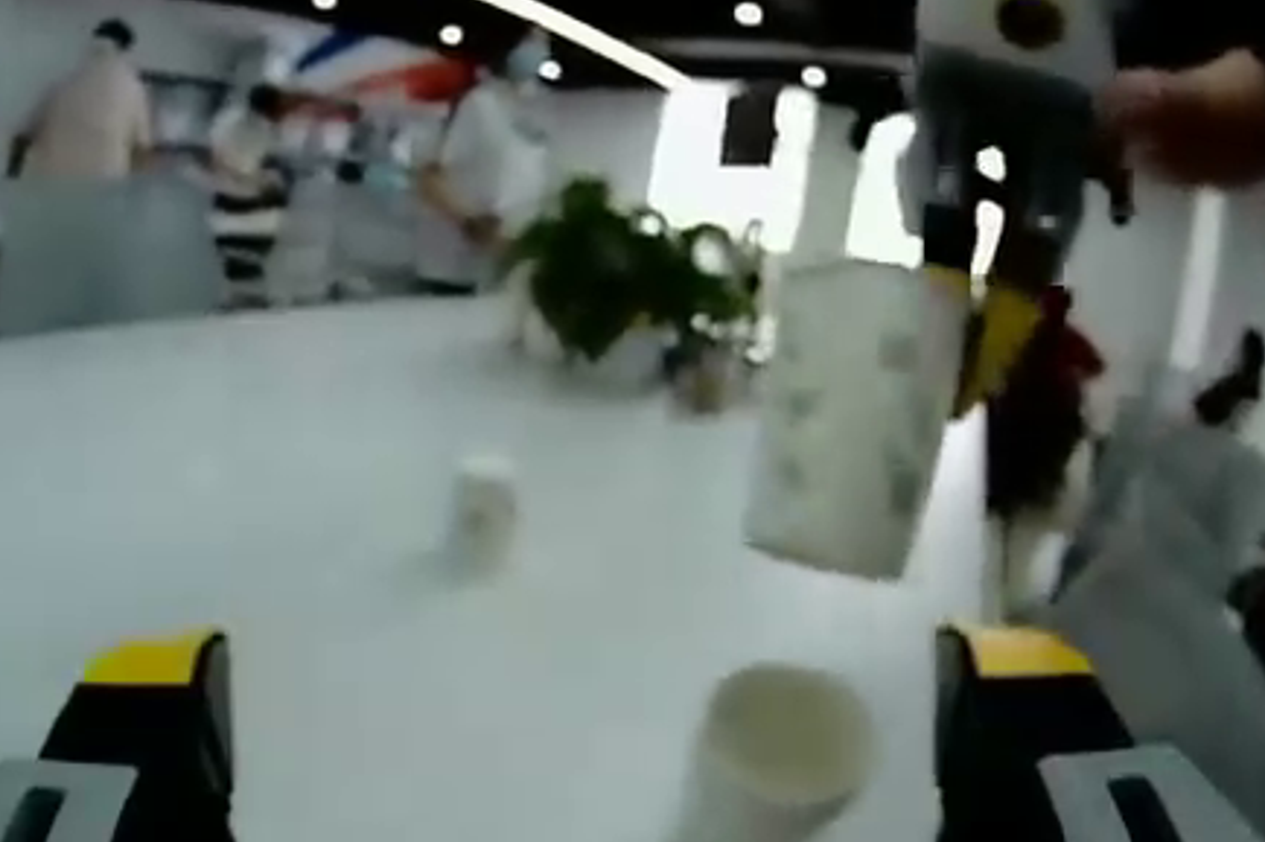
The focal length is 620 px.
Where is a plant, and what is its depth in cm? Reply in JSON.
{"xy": [610, 269], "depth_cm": 80.3}
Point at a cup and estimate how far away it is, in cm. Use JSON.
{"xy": [785, 735], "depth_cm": 19.7}
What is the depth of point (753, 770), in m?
0.18
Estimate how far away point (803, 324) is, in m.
0.17
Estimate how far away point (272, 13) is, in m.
4.12
